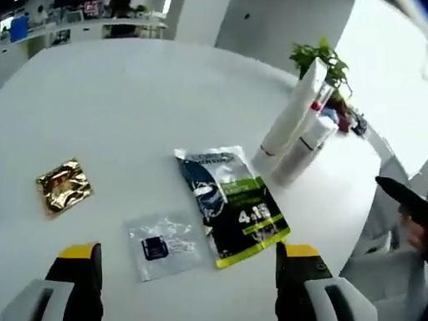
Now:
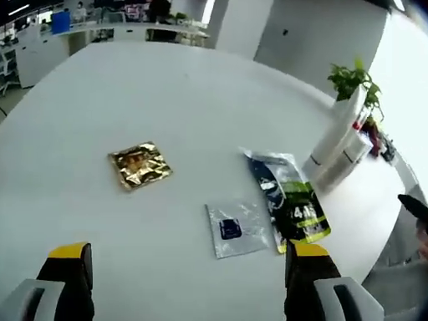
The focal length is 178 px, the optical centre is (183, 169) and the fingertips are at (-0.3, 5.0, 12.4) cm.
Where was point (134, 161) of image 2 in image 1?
[58, 183]
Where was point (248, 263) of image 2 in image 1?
[180, 283]
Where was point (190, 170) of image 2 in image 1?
[112, 184]
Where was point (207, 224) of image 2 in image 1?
[128, 245]
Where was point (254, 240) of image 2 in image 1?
[185, 257]
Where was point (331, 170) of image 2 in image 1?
[287, 161]
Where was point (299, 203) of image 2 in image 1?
[246, 205]
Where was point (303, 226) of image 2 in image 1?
[251, 231]
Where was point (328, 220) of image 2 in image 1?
[286, 218]
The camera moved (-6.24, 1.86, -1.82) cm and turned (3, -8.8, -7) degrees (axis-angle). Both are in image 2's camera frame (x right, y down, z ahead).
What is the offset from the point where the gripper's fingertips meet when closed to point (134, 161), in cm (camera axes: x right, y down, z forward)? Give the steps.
In image 1: (58, 183)
Lens distortion: too large to triangulate
Estimated depth ≈ 21.0 cm
Right of the camera ≈ -6.0 cm
Down from the camera ≈ -0.9 cm
Offset = (right, down, depth) - fingertips = (-6.0, -0.9, 21.0) - (-0.3, 5.0, 12.4) = (-5.7, -5.9, 8.6) cm
Between the fingers? no
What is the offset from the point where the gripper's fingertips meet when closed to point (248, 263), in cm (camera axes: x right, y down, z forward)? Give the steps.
In image 1: (180, 283)
Lens distortion: too large to triangulate
Estimated depth ≈ 15.2 cm
Right of the camera ≈ 6.5 cm
Down from the camera ≈ 9.5 cm
Offset = (right, down, depth) - fingertips = (6.5, 9.5, 15.2) - (-0.3, 5.0, 12.4) = (6.8, 4.5, 2.8) cm
Between the fingers? no
